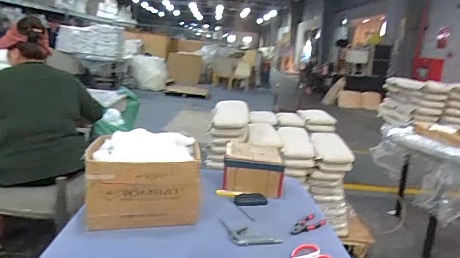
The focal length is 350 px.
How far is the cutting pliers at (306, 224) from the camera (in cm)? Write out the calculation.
Opposite edges: (290, 233), (326, 220)
Actual size parallel to the image plane ≈ 11.5 cm
Apparent size = √((326 − 290)² + (233 − 220)²) = 38 px
Distance from the camera = focal length × actual size ÷ apparent size = 350 × 11.5 ÷ 38 = 105.9 cm
